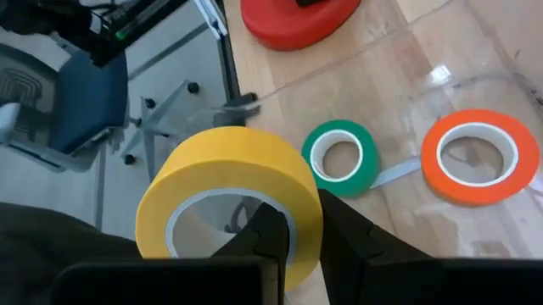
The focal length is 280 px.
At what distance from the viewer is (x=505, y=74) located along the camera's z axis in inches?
7.96

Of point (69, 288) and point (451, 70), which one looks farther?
point (451, 70)

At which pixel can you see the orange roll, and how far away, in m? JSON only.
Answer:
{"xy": [479, 157], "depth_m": 0.197}

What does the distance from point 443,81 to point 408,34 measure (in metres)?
0.057

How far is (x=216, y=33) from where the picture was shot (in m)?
0.368

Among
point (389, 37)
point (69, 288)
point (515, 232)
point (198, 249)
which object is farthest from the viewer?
point (389, 37)

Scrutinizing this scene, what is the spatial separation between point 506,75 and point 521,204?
95 mm

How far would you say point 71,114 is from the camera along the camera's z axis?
1.167m

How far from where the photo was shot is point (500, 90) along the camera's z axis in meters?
0.201

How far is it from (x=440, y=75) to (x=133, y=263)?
0.257 meters

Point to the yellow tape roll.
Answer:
(229, 199)

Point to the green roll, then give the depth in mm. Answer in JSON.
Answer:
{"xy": [344, 158], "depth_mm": 245}

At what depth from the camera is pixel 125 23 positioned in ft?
1.540

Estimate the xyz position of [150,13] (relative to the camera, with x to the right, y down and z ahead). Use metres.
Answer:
(-0.199, -0.229, 0.444)

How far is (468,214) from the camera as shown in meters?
0.192

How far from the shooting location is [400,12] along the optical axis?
0.833ft

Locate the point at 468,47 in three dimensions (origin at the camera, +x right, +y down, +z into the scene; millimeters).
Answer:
(158, -86, 219)

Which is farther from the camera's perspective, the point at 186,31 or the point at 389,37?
the point at 186,31

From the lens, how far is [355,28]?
0.272 meters

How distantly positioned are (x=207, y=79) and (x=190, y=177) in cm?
167.9
